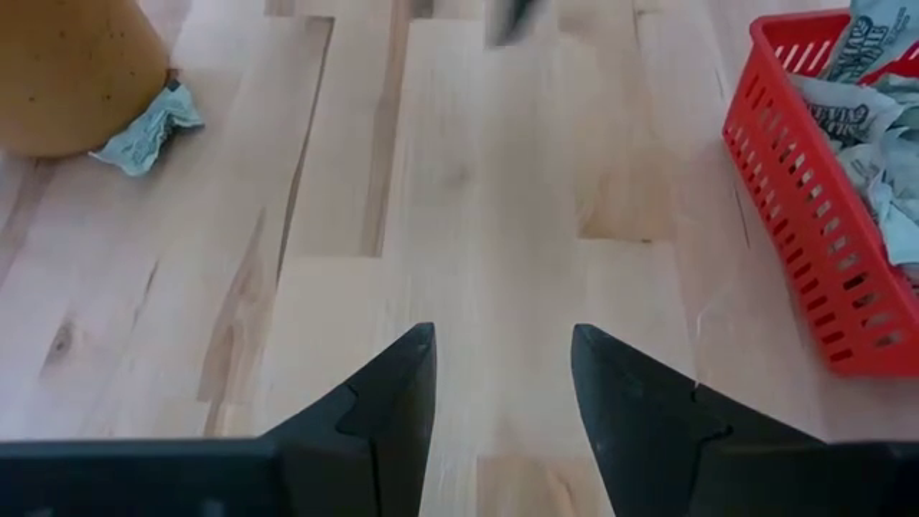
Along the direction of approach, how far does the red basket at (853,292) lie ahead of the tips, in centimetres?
5.3 centimetres
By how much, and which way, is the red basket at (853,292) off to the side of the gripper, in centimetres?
12.8 centimetres to the right
